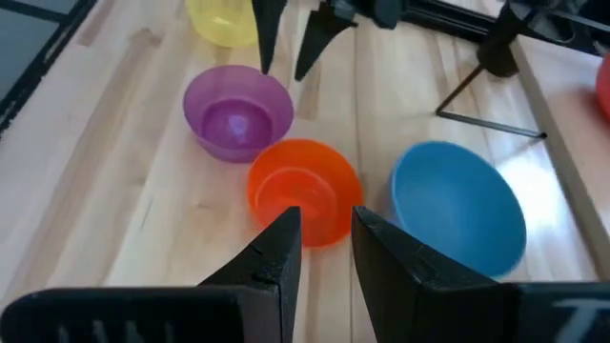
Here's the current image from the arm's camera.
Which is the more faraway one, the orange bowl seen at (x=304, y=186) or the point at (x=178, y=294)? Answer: The orange bowl seen at (x=304, y=186) is more distant.
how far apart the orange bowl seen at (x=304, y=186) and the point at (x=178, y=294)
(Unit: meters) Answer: Somewhere around 0.322 m.
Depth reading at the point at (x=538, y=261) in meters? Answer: The camera is 0.387 m from the point at (x=538, y=261).
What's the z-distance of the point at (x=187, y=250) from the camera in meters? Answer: The camera is 0.296 m from the point at (x=187, y=250).
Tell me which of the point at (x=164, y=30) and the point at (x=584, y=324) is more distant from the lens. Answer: Probably the point at (x=164, y=30).
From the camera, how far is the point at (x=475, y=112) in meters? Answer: It's 0.498 m away.
